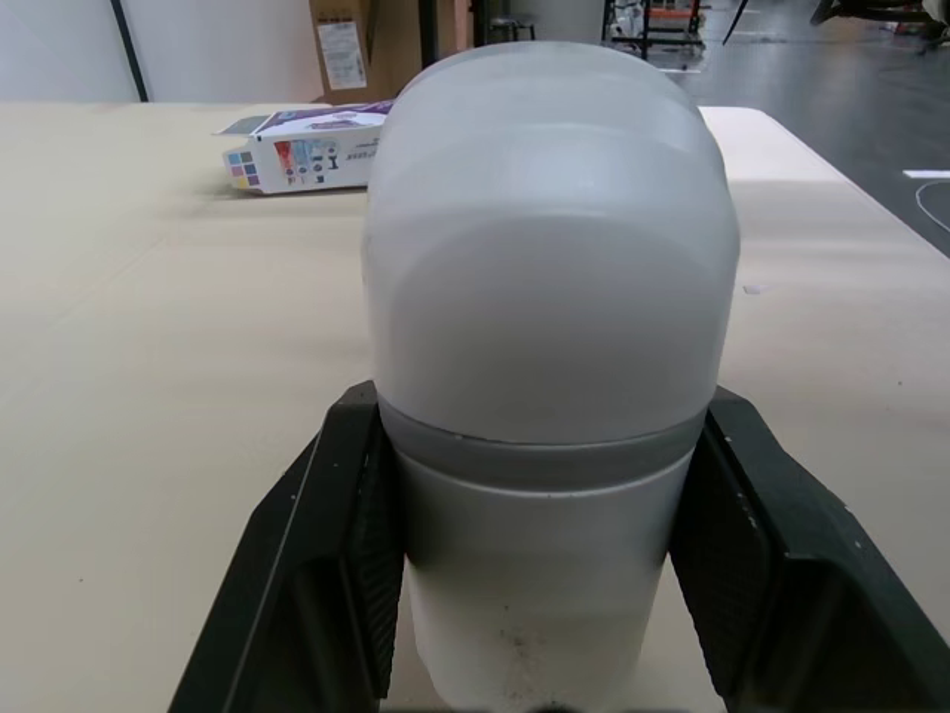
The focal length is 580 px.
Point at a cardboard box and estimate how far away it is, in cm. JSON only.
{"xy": [302, 149], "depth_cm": 34.5}
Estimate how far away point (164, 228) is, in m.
0.347
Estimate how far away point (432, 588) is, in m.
0.082
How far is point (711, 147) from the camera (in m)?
0.069
